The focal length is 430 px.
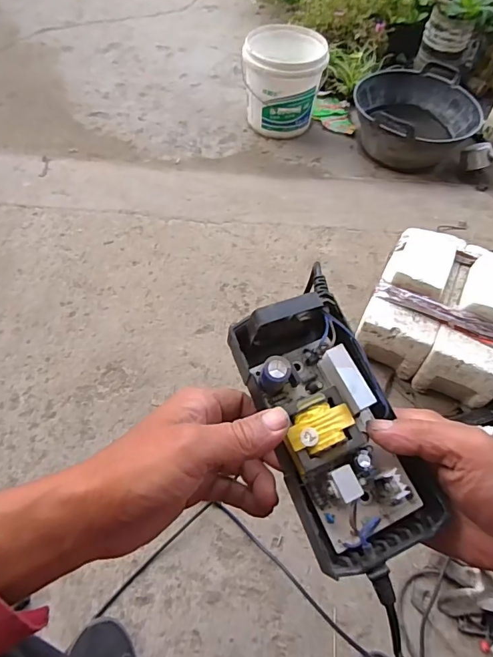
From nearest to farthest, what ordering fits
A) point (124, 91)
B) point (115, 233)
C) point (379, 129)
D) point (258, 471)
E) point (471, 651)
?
point (258, 471), point (471, 651), point (115, 233), point (379, 129), point (124, 91)

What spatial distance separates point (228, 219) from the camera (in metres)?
1.10

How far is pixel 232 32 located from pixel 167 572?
6.079 feet

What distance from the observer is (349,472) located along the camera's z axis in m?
0.26

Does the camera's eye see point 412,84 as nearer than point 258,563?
No

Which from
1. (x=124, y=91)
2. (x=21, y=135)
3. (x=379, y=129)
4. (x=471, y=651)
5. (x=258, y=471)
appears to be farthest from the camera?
(x=124, y=91)

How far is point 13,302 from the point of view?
87.6 cm

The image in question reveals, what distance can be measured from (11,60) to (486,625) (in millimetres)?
2062

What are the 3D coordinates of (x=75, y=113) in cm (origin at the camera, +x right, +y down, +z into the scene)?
(-55.9, -70.2, 137.4)

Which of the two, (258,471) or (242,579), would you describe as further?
(242,579)

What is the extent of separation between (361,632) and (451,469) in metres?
0.48

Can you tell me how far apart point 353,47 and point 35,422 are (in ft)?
5.00

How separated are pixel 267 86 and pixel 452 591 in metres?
1.26

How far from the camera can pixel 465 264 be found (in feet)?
2.75

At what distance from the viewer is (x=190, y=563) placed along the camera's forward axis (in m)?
0.65

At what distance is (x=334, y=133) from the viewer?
4.571 feet

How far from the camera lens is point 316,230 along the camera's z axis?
107.8 cm

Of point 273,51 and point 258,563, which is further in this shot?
point 273,51

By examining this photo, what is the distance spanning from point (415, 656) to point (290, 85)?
130.9cm

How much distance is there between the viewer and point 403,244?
82.1 centimetres

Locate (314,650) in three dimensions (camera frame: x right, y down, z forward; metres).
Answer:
(0.091, 0.434, 0.601)

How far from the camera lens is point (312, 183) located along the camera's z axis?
1193 mm

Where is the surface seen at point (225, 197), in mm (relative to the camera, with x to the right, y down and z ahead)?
(-57, -358, 1157)
